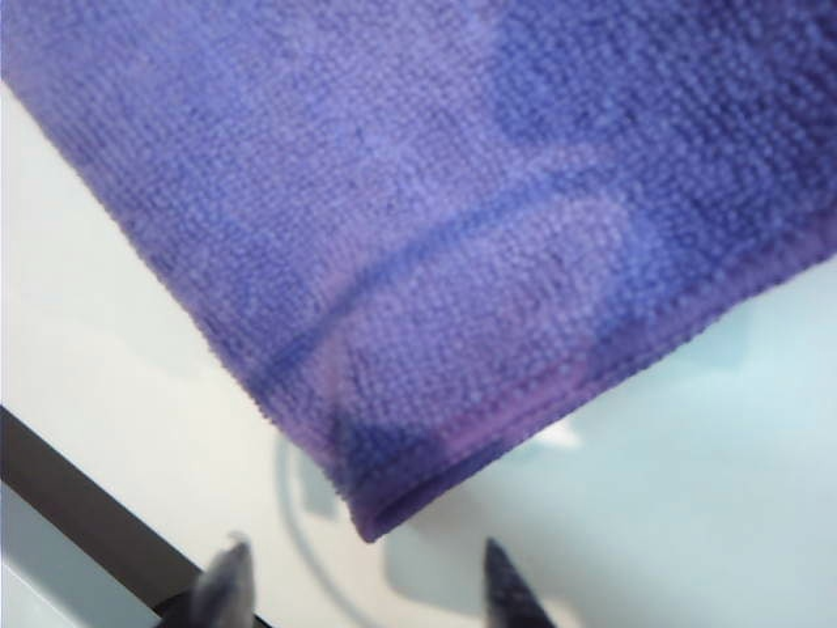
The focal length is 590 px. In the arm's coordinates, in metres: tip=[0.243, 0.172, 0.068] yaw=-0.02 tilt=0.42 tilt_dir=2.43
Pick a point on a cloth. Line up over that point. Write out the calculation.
Cloth: pixel (434, 219)
Spot straight below the gripper: (444, 438)
Offset right in the picture ≈ 0.000 m
Offset up in the picture ≈ 0.049 m
Picture right, in the arm's axes = (cos(yaw), sin(yaw)) = (cos(-0.02), sin(-0.02)) = (1.000, -0.020)
Picture up, in the arm's axes = (-sin(yaw), cos(yaw)) = (0.020, 1.000)
Move = offset right × picture right + offset up × picture up = 0.000 × (1.000, -0.020) + 0.049 × (0.020, 1.000) = (0.001, 0.049) m
Target = tip + move = (0.243, 0.172) + (0.001, 0.049) = (0.244, 0.221) m
Length of the move = √(0.001² + 0.049²) = 0.049 m
Lined up before moving (within 0.02 m)? 0.049 ≥ 0.02, so no
